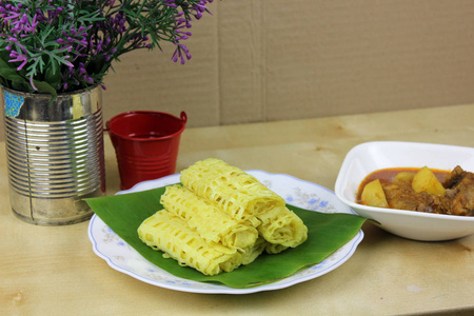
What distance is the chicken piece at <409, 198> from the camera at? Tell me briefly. It's 29.3 in away.
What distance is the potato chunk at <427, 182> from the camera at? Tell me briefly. It's 30.5 in away.
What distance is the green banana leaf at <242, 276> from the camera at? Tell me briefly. It's 26.9 in away.
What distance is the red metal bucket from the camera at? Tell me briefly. It's 31.8 in away.
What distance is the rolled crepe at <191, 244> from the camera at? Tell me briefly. It's 27.4 in away.
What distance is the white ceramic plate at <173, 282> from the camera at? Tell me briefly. It's 26.6 in away.
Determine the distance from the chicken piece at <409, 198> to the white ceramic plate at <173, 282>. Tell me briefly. Around 8.0 in, point to point.
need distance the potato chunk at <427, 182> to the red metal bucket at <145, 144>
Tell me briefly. About 9.4 in, straight-line.
